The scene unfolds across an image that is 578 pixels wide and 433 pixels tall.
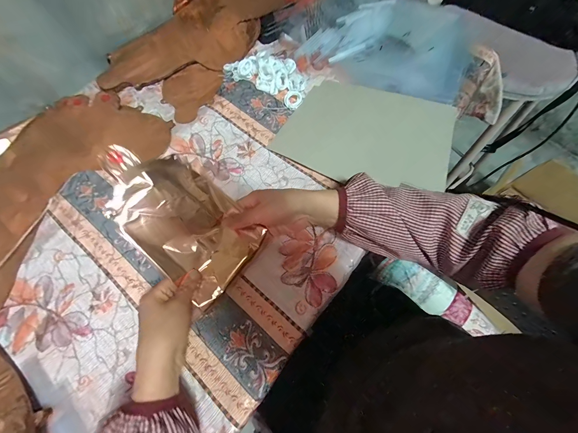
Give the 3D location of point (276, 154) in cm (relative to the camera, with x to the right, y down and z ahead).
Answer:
(-2.2, -10.6, 43.9)

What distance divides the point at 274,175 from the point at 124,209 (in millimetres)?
217

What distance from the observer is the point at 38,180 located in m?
0.473

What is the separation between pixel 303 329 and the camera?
0.324 m

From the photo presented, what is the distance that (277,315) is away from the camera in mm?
335

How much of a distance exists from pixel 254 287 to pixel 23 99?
0.514 metres

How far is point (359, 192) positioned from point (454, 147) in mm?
932

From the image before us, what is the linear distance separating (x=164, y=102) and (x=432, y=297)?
0.684 metres

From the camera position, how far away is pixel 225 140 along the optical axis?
45.4 centimetres

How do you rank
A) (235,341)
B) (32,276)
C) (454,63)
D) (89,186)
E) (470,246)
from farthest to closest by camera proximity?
(454,63) → (89,186) → (32,276) → (235,341) → (470,246)

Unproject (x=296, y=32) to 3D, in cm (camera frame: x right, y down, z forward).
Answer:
(1.6, -36.8, 51.3)

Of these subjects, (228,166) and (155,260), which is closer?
(155,260)

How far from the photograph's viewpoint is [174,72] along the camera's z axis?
1.642 feet

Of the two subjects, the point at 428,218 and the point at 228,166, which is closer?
the point at 428,218

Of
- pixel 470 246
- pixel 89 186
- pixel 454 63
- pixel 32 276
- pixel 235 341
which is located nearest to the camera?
pixel 470 246

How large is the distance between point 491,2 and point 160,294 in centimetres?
97.4

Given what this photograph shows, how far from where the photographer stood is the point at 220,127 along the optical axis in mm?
461

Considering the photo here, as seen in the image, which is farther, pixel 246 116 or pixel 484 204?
pixel 246 116

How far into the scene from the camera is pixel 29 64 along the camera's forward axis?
0.424m

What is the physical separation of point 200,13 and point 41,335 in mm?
672

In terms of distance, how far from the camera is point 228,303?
34.8cm

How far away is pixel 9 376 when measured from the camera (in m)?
0.316

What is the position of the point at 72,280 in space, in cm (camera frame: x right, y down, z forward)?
(-31.1, 9.1, 36.8)
